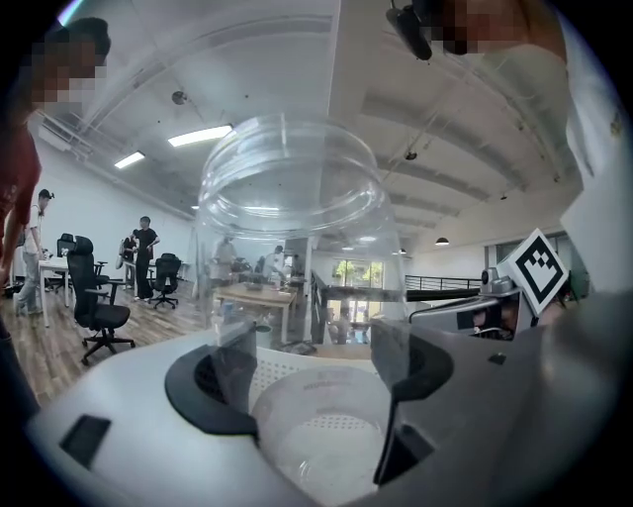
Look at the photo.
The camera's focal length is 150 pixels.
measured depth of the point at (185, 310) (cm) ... 216
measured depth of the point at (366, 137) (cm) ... 246
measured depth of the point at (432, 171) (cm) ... 305
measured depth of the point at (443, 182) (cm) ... 315
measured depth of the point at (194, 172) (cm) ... 330
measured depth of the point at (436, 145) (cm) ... 219
